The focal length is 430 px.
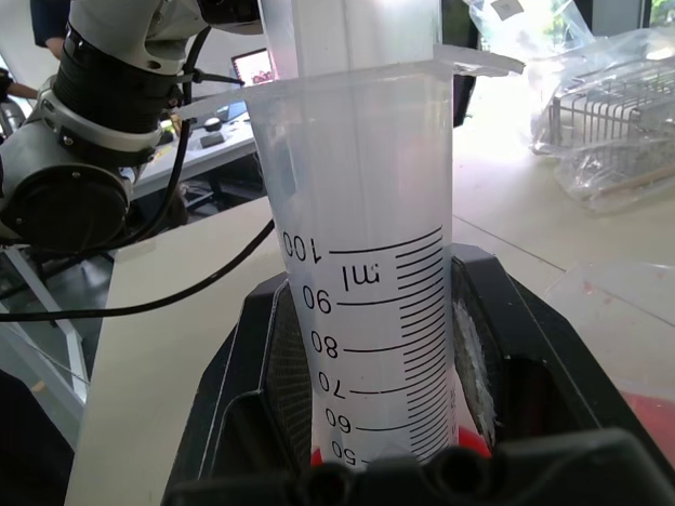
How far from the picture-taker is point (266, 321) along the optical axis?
0.241 ft

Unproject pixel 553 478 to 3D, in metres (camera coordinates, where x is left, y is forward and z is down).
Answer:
(-0.027, 0.053, 0.028)

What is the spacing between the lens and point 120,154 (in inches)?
9.32

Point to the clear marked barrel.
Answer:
(370, 212)

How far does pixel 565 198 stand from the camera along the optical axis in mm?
467

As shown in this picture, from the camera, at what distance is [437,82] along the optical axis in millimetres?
69

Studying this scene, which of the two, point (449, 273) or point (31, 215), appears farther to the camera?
point (31, 215)

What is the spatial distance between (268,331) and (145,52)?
0.196 meters

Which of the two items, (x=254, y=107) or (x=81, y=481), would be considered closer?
(x=254, y=107)

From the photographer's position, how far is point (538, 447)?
5.6 cm

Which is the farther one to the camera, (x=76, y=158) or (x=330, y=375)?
(x=76, y=158)

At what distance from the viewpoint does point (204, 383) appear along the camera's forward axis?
0.065 m

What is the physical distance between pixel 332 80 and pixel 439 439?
0.077 meters

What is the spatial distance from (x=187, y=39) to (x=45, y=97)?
8.4 centimetres

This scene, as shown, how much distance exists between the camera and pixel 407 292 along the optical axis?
76 millimetres

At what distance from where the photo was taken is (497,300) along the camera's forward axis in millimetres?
68

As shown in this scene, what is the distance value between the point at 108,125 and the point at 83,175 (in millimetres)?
31

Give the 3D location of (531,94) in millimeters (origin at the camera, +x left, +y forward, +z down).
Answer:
(-240, 527, -196)
